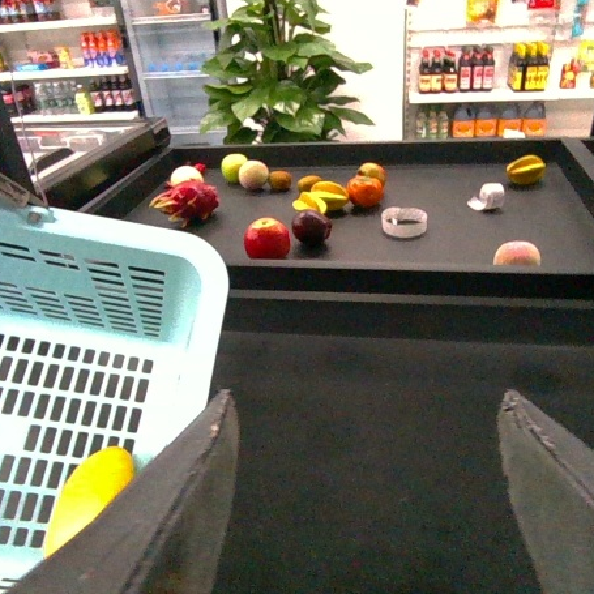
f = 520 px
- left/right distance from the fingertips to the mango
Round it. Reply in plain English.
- Maybe 18 cm left.
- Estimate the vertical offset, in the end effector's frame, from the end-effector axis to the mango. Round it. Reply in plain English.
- 26 cm down in the tool frame.
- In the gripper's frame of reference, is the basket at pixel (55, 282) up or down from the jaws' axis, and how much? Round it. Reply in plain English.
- It's 13 cm down.
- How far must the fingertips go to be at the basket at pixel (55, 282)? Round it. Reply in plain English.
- Approximately 37 cm.
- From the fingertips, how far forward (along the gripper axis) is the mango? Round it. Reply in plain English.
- It's 18 cm.
